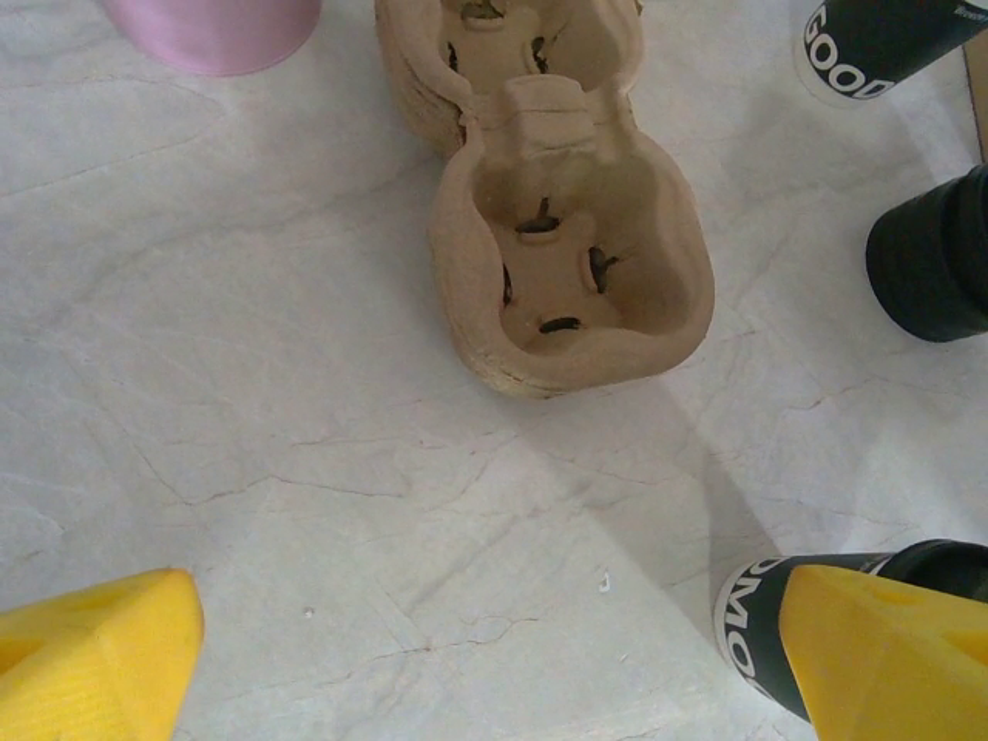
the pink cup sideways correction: Left: 0.128 meters.
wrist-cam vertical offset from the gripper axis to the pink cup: Up: 0.090 meters.
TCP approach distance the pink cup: 0.244 meters.
